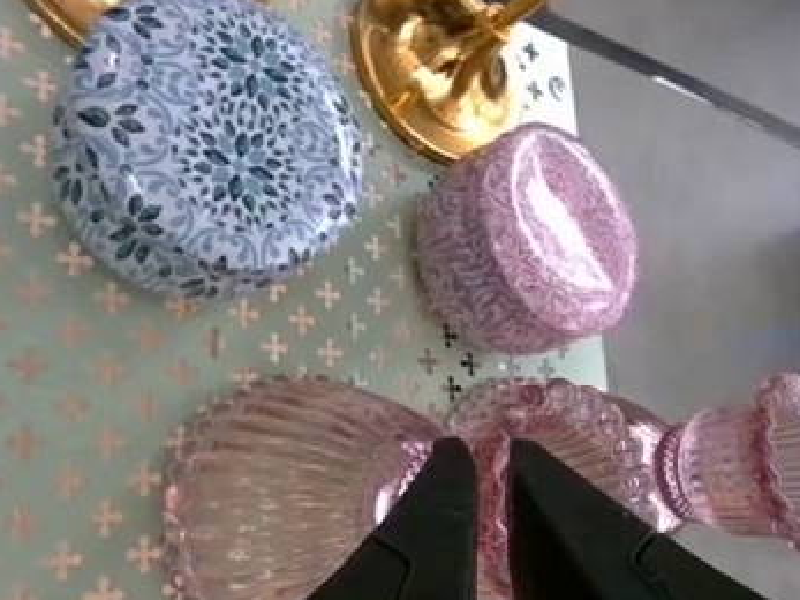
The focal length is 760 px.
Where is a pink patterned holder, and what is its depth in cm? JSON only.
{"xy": [531, 234], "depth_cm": 19.5}
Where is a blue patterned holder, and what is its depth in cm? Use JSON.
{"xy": [208, 139], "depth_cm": 14.7}
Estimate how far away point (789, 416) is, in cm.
15.8
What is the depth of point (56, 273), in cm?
16.2
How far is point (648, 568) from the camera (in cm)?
6.8
